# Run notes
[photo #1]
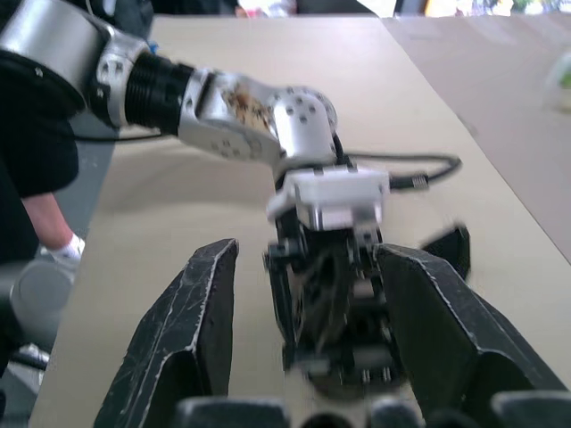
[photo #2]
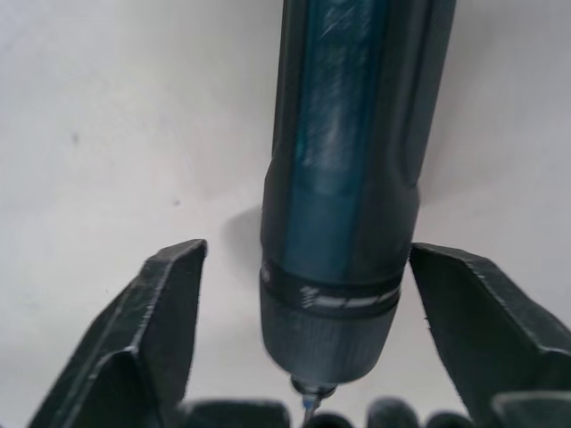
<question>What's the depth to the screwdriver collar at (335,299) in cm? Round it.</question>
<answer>approx. 8 cm</answer>
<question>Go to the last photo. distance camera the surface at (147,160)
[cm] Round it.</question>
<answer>approx. 10 cm</answer>
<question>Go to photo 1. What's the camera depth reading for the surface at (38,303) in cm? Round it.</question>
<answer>approx. 36 cm</answer>
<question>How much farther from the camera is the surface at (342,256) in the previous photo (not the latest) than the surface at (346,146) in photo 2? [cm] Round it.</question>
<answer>9 cm</answer>
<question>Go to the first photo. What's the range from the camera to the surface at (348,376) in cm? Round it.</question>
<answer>approx. 17 cm</answer>
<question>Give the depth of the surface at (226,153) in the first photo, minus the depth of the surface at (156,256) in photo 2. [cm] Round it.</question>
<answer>19 cm</answer>
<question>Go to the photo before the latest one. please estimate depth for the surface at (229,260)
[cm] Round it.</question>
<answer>approx. 9 cm</answer>
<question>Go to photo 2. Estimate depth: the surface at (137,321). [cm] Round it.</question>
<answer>approx. 6 cm</answer>
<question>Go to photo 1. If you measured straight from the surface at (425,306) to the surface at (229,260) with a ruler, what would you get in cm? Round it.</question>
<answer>approx. 5 cm</answer>
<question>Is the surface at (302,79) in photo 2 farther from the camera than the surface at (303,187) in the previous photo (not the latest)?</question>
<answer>no</answer>
